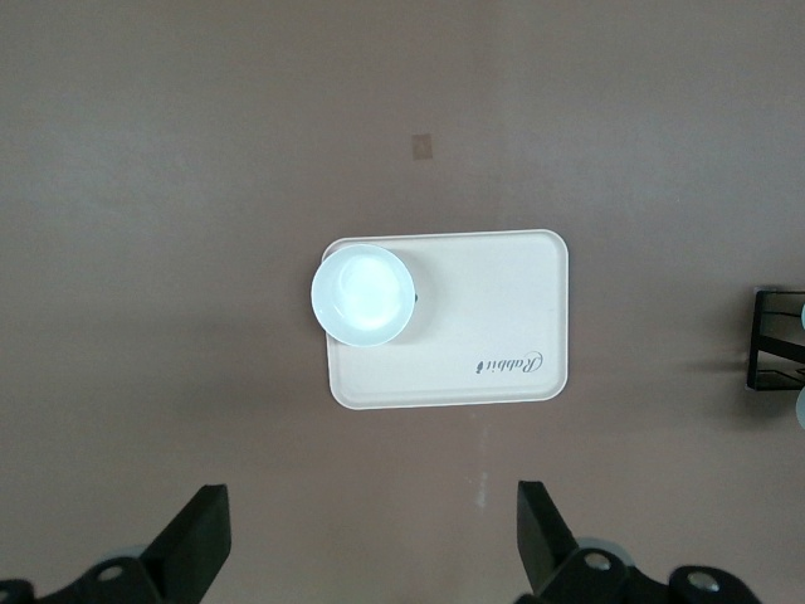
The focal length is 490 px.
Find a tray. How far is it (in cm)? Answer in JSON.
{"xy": [502, 315], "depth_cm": 61.9}
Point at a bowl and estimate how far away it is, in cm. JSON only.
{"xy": [362, 293], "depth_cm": 59.7}
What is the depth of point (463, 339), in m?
0.624
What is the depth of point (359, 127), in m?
0.584
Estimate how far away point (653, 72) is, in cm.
57.8
